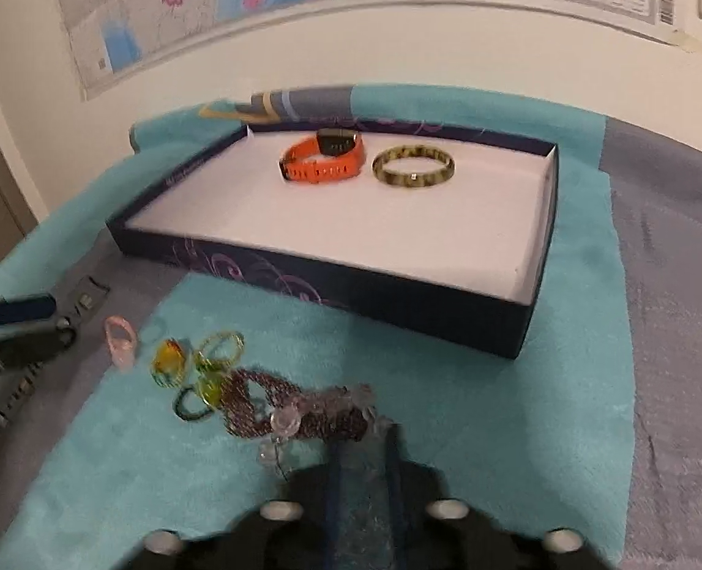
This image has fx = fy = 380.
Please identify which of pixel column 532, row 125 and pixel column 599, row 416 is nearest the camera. pixel column 599, row 416
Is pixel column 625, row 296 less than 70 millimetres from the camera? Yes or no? No
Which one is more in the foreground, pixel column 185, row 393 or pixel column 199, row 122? pixel column 185, row 393
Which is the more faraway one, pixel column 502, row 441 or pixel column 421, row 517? pixel column 502, row 441
